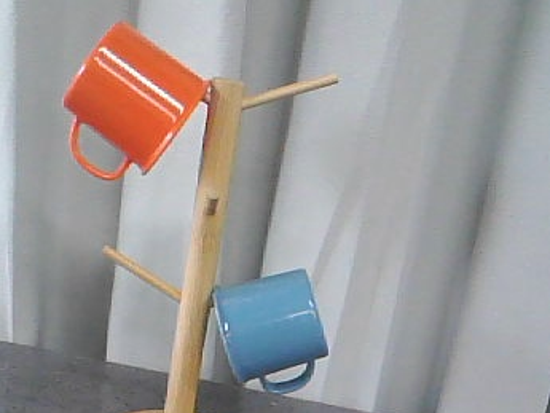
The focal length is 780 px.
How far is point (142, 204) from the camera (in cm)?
69.2
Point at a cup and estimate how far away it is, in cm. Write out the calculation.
Location: (270, 322)
Edges: (226, 347), (319, 321)
Apparent size = √((319 - 226)² + (347 - 321)²) = 97 px
Physical size ≈ 6.7 cm
Depth = focal length · physical size / apparent size = 780 · 6.7 / 97 = 53.9 cm
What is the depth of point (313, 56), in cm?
63.0
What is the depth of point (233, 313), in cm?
53.4
